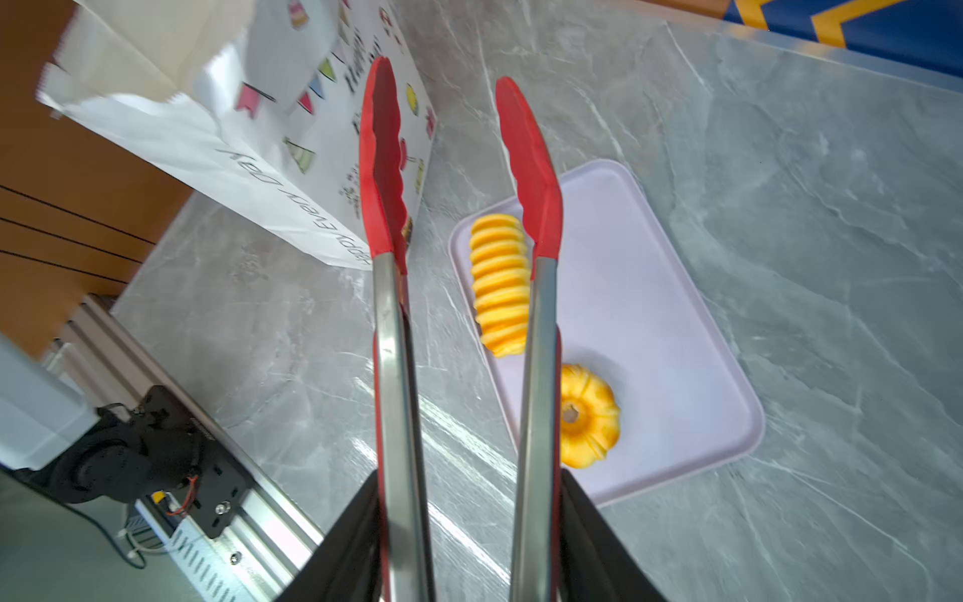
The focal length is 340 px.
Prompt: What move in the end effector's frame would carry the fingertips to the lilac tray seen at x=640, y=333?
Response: 17.0cm right, 9.9cm down, 23.0cm forward

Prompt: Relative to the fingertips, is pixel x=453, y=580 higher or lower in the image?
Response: Lower

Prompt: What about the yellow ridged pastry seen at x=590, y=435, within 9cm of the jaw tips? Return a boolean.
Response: False

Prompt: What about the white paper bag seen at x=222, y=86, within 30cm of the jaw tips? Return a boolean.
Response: True

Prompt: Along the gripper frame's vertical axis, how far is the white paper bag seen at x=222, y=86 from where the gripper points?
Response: 9.9cm up

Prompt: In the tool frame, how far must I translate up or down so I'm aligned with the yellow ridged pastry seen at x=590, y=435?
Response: 14.5cm down

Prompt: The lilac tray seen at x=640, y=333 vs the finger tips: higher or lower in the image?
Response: Higher

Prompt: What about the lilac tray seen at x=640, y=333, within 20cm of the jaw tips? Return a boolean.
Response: False

